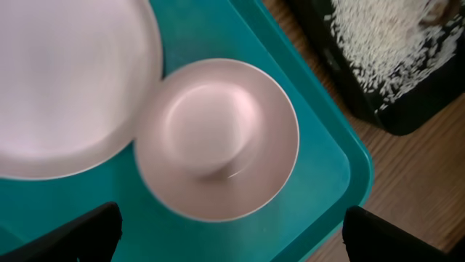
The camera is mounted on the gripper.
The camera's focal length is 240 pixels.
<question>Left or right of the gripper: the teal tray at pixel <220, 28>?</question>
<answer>left</answer>
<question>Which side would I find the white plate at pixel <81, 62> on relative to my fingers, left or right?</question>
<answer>left</answer>
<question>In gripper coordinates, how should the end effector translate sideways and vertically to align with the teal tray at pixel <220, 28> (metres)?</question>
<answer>0.01 left, then 0.06 up</answer>
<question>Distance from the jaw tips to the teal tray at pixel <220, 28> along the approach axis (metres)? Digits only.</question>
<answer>0.15</answer>
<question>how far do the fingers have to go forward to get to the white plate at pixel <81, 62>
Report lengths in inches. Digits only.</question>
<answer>5</answer>
